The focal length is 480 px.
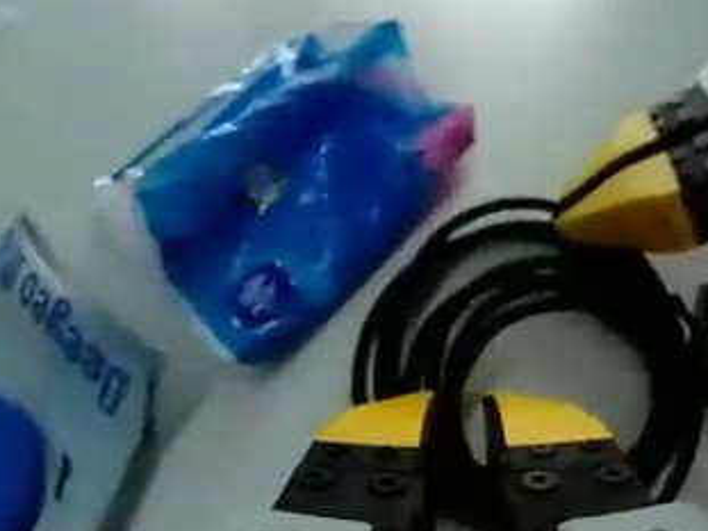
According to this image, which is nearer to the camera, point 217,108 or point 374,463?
point 374,463

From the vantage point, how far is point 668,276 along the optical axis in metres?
0.162

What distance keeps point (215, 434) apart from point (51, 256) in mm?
83

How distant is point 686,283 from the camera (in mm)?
160

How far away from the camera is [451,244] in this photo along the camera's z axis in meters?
0.168

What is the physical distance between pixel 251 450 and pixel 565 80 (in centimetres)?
22.3

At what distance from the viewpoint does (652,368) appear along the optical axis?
0.143m

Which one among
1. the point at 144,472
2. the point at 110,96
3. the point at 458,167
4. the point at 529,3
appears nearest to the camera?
the point at 144,472

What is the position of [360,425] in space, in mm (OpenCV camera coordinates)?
(1, 35, 103)

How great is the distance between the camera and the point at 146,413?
0.427ft

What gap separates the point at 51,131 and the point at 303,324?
6.79 inches

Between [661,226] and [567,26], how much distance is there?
0.190 metres

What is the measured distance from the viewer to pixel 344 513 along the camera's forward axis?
72 mm

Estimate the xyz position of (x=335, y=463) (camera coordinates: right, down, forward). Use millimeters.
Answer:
(-5, 38, 88)

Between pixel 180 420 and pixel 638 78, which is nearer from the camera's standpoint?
pixel 180 420

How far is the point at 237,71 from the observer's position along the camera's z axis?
0.224 m

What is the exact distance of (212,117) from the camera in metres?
0.201

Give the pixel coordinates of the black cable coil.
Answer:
[549, 313]
